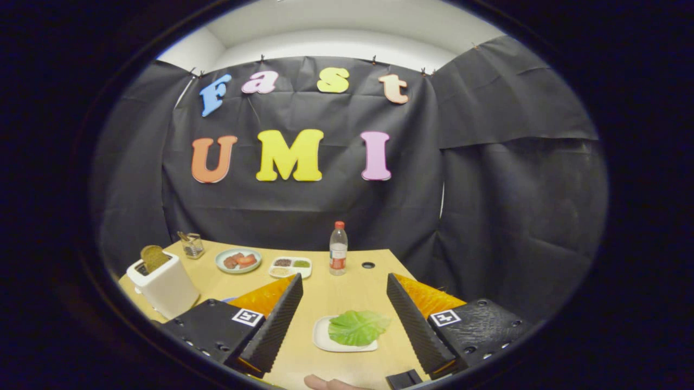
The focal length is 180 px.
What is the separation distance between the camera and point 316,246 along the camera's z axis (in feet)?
2.978

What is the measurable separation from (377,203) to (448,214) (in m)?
0.428

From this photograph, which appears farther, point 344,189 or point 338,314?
point 344,189

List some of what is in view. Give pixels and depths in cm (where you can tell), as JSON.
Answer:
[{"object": "small glass jar", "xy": [192, 245]}, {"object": "red cap", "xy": [340, 225], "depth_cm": 56.1}, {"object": "divided white dish", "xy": [290, 266], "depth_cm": 59.4}, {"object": "green lettuce leaf", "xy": [358, 327], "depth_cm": 31.0}, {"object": "white toaster", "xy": [165, 287]}, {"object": "small white tray", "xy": [321, 337]}]

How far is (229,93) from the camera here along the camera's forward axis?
69.0cm

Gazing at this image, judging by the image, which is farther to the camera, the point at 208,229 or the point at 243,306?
the point at 208,229

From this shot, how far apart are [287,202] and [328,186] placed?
0.237m

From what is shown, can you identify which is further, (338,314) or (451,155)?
(451,155)

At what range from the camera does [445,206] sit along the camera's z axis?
93.1cm

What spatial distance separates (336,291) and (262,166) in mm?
766

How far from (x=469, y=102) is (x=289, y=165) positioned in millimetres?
1083

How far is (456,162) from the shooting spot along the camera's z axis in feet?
2.756

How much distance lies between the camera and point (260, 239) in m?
0.838

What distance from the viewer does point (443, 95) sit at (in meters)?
0.816

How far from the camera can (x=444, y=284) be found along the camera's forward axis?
32.41 inches

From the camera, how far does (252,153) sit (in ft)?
2.623

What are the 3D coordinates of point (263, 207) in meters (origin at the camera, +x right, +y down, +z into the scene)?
(-0.463, 0.048, 0.834)

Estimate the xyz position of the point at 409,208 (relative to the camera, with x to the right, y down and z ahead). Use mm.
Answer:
(328, 59, 969)
